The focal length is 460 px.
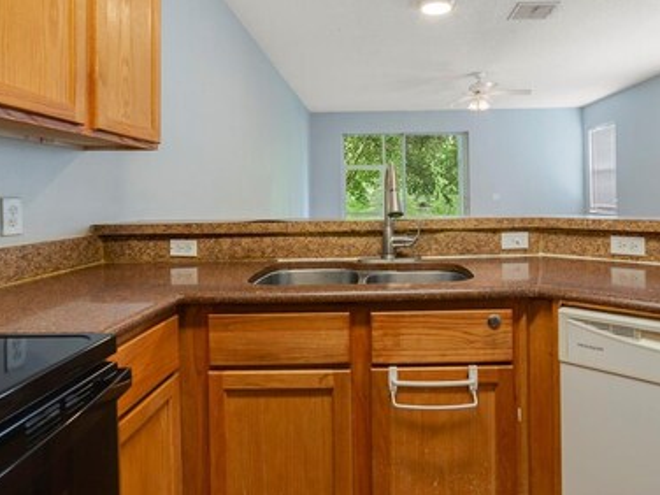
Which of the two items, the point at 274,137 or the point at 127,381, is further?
the point at 274,137

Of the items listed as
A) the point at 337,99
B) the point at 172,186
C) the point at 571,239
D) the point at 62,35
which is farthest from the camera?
the point at 337,99

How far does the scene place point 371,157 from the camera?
25.0 feet

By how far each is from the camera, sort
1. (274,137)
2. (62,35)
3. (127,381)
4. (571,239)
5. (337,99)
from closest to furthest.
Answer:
(127,381) < (62,35) < (571,239) < (274,137) < (337,99)

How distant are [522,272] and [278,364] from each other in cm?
82

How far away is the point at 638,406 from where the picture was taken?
1053mm

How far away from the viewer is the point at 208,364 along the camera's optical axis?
137cm

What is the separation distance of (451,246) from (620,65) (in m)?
4.19

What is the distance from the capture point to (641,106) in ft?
17.2

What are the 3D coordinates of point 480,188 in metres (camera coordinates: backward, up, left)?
(-7.28, 0.98, -2.50)

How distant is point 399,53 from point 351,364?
3.63 metres

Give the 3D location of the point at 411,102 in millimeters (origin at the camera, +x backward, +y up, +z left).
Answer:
(-6470, 2135, -1221)

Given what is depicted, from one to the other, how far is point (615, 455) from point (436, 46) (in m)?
3.69

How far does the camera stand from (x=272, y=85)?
464cm

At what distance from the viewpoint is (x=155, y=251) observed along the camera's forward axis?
77.3 inches

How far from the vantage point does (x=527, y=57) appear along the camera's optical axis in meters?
4.24

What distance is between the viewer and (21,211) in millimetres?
1518

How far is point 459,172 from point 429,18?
4.43 m

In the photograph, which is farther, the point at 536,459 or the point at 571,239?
the point at 571,239

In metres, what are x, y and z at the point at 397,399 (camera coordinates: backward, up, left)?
(-1.33, -0.42, -0.20)

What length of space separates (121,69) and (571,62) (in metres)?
4.57

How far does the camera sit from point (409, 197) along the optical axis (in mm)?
7587
